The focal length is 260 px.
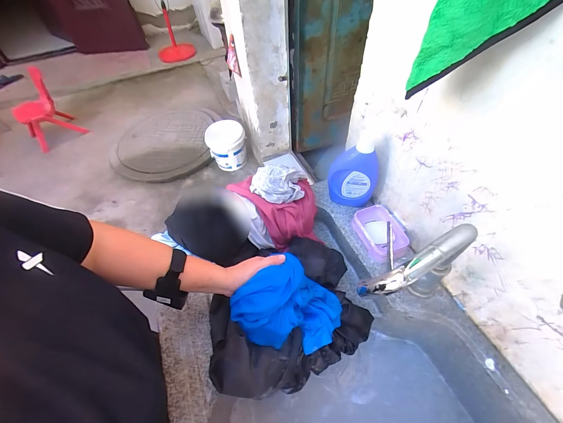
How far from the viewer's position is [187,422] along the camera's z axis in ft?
1.360

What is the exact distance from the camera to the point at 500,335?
1.439 feet

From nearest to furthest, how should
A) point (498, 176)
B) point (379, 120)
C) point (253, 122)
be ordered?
point (498, 176) < point (379, 120) < point (253, 122)

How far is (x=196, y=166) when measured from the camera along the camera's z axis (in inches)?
79.12

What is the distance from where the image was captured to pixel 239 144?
1873mm

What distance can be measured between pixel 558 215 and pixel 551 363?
0.767ft

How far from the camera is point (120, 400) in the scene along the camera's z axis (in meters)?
0.226

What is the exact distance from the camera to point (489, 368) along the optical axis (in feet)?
1.424

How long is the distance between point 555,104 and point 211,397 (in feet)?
2.014

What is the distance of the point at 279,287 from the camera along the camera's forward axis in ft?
1.373

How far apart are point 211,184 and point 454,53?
1.766 metres

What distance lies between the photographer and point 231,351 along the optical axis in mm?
424

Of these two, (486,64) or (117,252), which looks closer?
(486,64)

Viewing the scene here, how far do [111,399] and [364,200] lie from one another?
581mm

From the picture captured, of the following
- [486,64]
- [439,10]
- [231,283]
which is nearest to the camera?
[439,10]

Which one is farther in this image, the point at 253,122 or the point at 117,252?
the point at 253,122

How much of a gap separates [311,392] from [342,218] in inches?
15.77

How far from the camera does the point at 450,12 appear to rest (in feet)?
0.862

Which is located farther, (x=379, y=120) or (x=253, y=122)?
(x=253, y=122)

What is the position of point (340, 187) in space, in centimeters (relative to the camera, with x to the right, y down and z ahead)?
(14.0, -5.7, 61.6)

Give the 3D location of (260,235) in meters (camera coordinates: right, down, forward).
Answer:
(-0.049, 0.056, 0.609)

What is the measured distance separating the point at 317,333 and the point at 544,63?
0.451 meters

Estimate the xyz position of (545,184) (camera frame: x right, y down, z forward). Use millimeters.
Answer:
(312, -32, 305)
